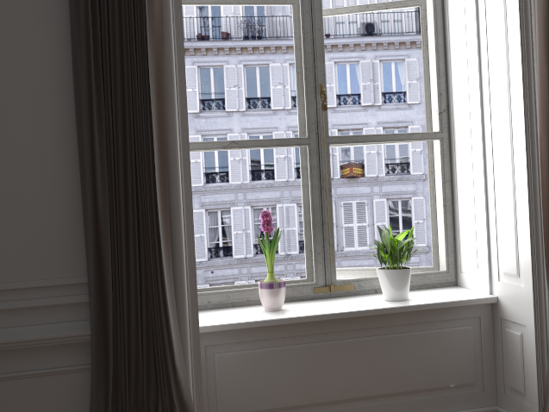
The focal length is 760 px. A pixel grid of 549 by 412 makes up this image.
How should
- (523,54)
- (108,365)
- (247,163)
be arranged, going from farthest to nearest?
(247,163) → (523,54) → (108,365)

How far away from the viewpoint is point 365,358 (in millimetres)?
3566

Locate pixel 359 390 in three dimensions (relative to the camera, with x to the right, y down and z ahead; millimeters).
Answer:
(395, 851, 3563)

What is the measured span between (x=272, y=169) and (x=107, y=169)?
3924 mm

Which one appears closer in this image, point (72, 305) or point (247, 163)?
point (72, 305)

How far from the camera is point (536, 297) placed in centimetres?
337

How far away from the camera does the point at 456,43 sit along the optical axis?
3.85 meters

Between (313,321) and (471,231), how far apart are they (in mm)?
968

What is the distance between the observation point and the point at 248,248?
6697 millimetres

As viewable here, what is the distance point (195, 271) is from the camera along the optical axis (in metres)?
3.01

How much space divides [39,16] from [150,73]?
471 millimetres

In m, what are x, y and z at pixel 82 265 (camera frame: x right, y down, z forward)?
(-0.73, 0.23, 2.90)

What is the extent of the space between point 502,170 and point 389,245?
2.07ft

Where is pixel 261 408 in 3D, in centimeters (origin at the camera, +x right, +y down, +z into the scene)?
(-6, 91, 345)

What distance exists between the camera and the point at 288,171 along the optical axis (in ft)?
22.1

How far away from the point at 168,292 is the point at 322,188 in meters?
1.22

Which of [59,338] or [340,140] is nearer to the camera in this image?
[59,338]

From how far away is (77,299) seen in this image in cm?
289

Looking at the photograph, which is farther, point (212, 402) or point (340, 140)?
point (340, 140)

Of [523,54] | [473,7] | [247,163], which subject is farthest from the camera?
[247,163]

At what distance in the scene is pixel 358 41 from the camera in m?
6.76

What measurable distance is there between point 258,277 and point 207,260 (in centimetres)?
49

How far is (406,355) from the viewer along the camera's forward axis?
11.9 ft
